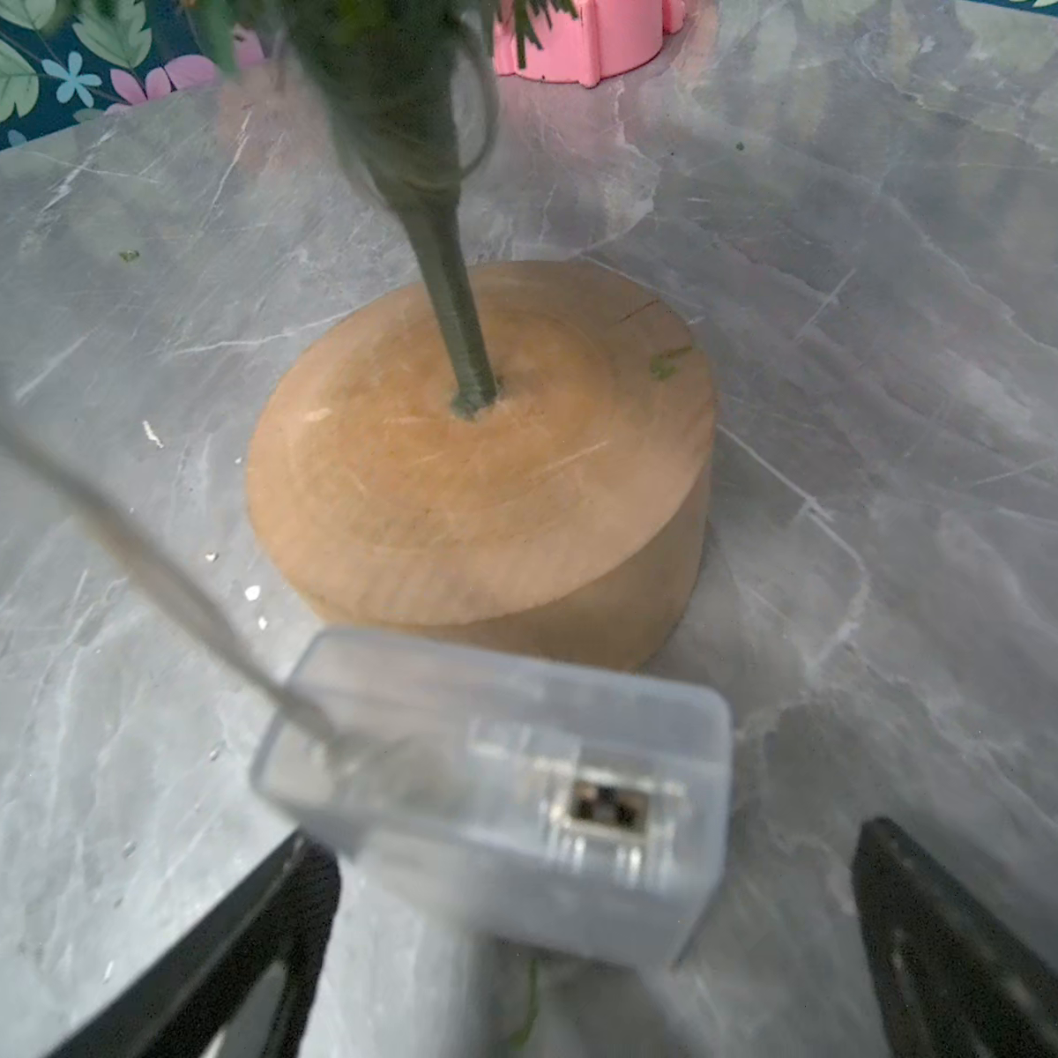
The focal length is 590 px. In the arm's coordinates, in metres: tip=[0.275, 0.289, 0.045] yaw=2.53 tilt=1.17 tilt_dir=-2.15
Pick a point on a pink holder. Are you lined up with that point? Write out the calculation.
Pink holder: at (607, 41)
Going straight down, the gripper lands at: (594, 896)
Offset right in the picture ≈ 0.012 m
Offset up in the picture ≈ 0.413 m
Picture right, in the arm's axes = (cos(yaw), sin(yaw)) = (cos(2.53), sin(2.53)) = (-0.819, 0.574)
Picture up, in the arm's axes = (-sin(yaw), cos(yaw)) = (-0.574, -0.819)
Move = offset right · picture right + offset up · picture up = 0.012 · (-0.819, 0.574) + 0.413 · (-0.574, -0.819) = (-0.247, -0.331) m
New position = tip + move = (0.275, 0.289) + (-0.247, -0.331) = (0.028, -0.042) m
Distance to move = √((-0.247)² + (-0.331)²) = 0.413 m
Lined up (within 0.02 m)? 0.413 ≥ 0.02, so no
